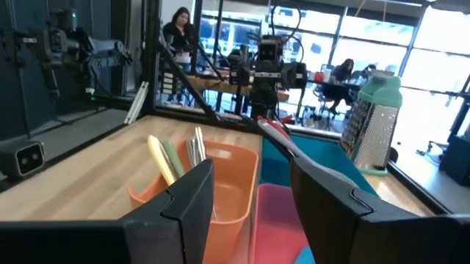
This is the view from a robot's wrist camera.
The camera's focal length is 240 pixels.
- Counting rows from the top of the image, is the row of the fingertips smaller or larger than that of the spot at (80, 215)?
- Smaller.
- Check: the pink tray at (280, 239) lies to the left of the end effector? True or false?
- False.
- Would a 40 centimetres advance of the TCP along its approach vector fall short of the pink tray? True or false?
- False.
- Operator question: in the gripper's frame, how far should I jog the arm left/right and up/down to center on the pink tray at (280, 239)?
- 5.5 centimetres right, then 20.9 centimetres down.
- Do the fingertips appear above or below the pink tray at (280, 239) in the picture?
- Above.
